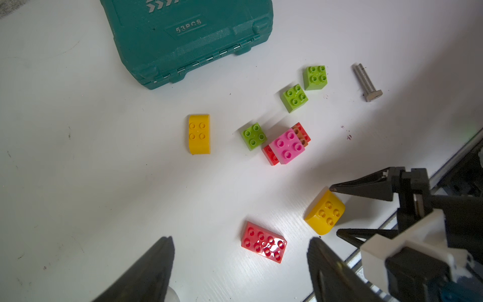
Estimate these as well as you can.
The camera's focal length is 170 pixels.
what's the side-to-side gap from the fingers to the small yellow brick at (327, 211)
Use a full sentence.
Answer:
The left/right gap between the gripper fingers and the small yellow brick at (327, 211) measures 0.134 m right.
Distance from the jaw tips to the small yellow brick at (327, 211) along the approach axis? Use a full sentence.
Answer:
In the pointing direction, the distance still to close between the jaws and the small yellow brick at (327, 211) is 0.130 m.
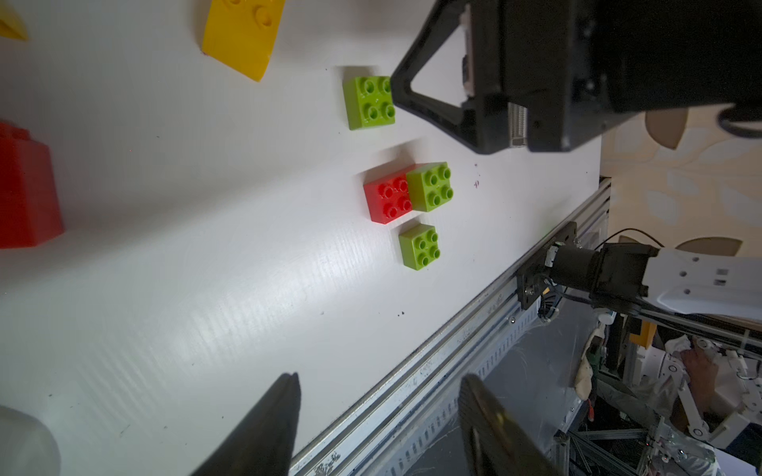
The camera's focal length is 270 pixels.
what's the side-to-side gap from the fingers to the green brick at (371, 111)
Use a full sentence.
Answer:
The left/right gap between the gripper fingers and the green brick at (371, 111) measures 0.006 m left.
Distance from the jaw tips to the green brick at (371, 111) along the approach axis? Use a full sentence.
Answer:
In the pointing direction, the distance still to close between the jaws and the green brick at (371, 111) is 0.152 m.
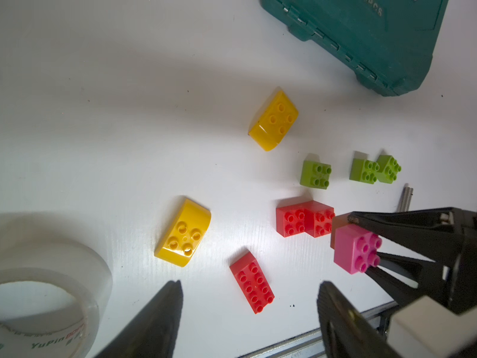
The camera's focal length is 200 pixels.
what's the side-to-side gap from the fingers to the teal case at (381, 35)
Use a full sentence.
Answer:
The left/right gap between the gripper fingers and the teal case at (381, 35) measures 0.146 m right.
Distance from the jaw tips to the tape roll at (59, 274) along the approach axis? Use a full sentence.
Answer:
In the pointing direction, the distance still to close between the jaws and the tape roll at (59, 274) is 0.036 m.
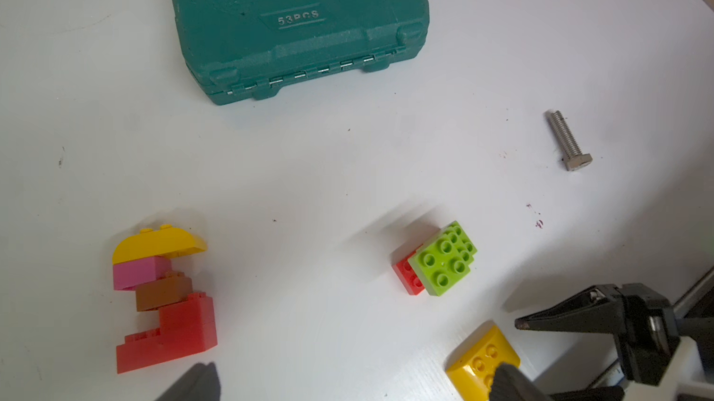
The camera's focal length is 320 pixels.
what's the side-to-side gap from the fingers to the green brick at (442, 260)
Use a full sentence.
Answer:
The left/right gap between the gripper fingers and the green brick at (442, 260) measures 0.068 m right.
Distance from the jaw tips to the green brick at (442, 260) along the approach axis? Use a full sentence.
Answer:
In the pointing direction, the distance still to close between the jaws and the green brick at (442, 260) is 0.139 m.
